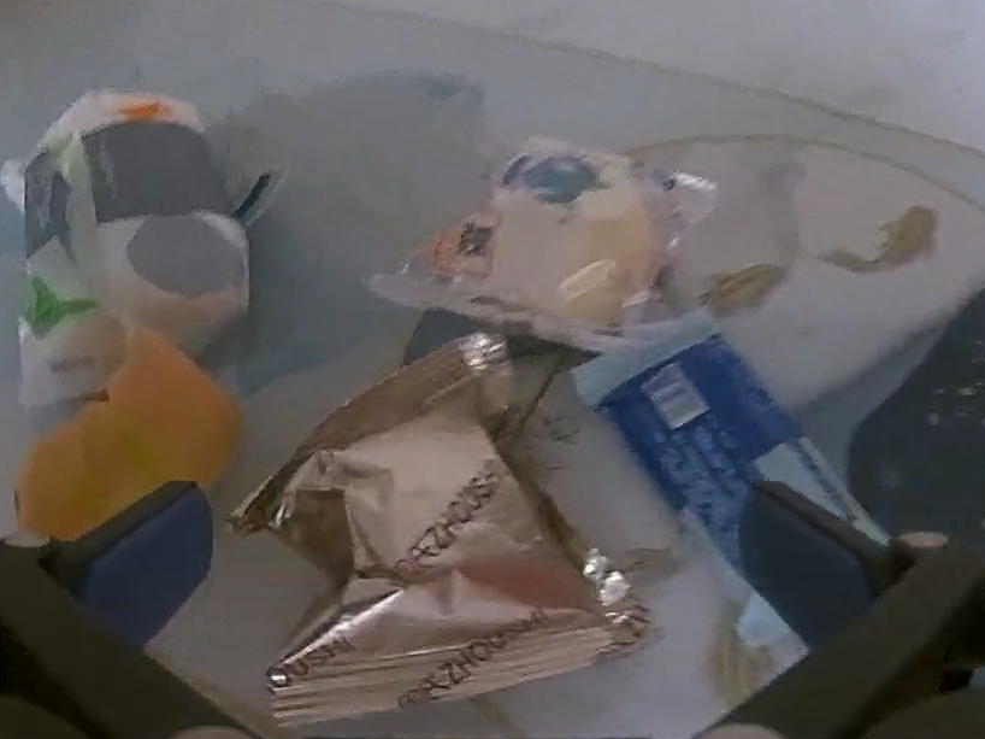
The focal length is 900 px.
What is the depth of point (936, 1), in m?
0.358
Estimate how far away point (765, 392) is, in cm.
23.3
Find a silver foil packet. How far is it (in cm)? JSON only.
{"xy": [462, 582], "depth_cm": 18.8}
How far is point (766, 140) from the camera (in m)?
0.311
